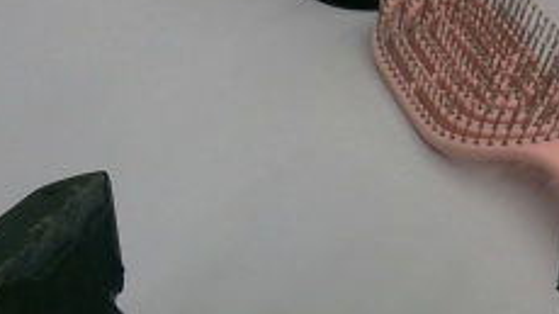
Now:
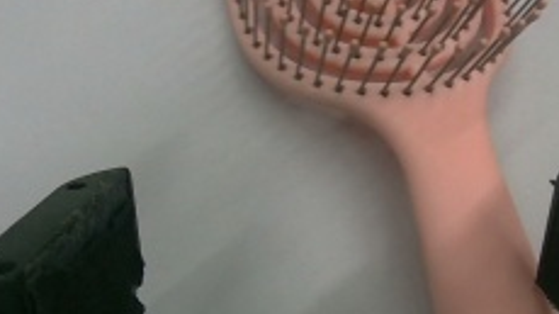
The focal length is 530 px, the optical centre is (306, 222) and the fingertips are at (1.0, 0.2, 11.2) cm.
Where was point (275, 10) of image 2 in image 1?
[442, 111]
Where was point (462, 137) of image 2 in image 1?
out of view
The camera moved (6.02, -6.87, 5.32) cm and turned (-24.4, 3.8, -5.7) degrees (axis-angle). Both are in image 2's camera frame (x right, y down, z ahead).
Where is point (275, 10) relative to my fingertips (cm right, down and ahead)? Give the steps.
In image 1: (442, 111)
Lens distortion: small
With the camera's turn undone = (442, 111) rotated by (24.4, -3.8, 5.7) degrees = (453, -144)
Parallax in x = 453 - 275 = 178 px
Pixels from centre = 453 - 306 = 147 px
Depth = (focal length × move right - pixels from centre × move ahead) / parallax = (530 × 6.02 - 147 × 5.32) / 178 = (3190.6 - 782.04) / 178 = 2408.56 / 178 = 13.5 cm
Right of the camera = (x - centre x) × depth / focal length = (275 - 306) × 13.5 / 530 = -0.8 cm
Down from the camera = (y - centre y) × depth / focal length = (10 - 222) × 13.5 / 530 = -5.4 cm
From the fingertips = (right, down, depth) - fingertips = (-0.8, -5.4, 13.5) - (1.0, 0.2, 11.2) = (-1.8, -5.6, 2.3) cm
Between the fingers? no
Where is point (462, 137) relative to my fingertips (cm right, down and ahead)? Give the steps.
In image 1: out of view, so can't triangulate
Depth by eye ≈ 11.8 cm
Right of the camera = (x - centre x) × depth / focal length = (462 - 306) × 11.8 / 530 = 3.5 cm
Down from the camera = (y - centre y) × depth / focal length = (137 - 222) × 11.8 / 530 = -1.9 cm
From the fingertips = (right, down, depth) - fingertips = (3.5, -1.9, 11.8) - (1.0, 0.2, 11.2) = (2.5, -2.1, 0.6) cm
Between the fingers? maybe
